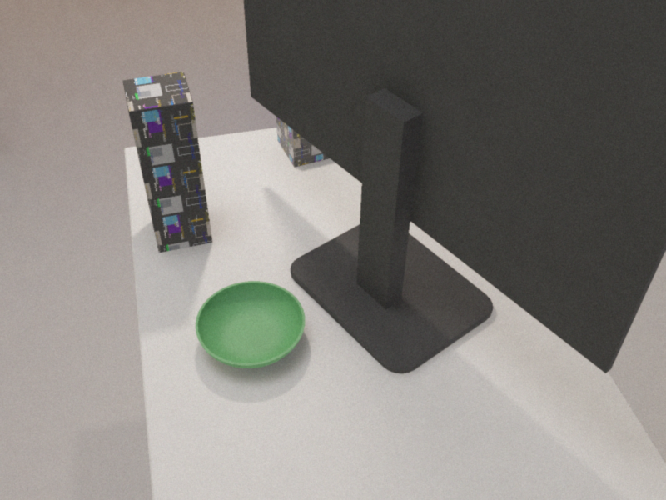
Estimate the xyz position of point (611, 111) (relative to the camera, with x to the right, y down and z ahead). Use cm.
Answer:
(20.4, -10.1, 54.0)

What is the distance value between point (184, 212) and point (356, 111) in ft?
0.89

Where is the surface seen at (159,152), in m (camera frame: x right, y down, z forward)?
(-0.202, -0.114, 0.860)

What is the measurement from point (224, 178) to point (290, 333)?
0.32 metres

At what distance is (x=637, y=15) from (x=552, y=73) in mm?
87

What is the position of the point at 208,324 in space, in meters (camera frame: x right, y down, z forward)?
(-0.145, 0.087, 0.862)

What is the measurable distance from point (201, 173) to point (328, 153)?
6.15 inches

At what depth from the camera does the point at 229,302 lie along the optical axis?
34.89 inches

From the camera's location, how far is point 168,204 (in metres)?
0.92

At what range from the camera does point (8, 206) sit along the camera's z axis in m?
2.22

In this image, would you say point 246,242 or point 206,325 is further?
point 246,242

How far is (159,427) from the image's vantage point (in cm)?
78.1

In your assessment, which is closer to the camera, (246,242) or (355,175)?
(355,175)

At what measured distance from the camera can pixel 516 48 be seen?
1.921 feet

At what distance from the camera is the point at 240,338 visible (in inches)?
33.92

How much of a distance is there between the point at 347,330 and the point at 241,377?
0.444ft

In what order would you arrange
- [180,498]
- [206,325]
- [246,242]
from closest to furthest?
[180,498] → [206,325] → [246,242]

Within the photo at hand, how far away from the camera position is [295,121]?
0.92 metres

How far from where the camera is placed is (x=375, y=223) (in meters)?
0.82

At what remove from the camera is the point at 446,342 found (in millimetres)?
854

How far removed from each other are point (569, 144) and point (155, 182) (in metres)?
0.50

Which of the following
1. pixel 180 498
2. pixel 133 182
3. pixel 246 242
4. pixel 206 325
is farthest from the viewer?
pixel 133 182
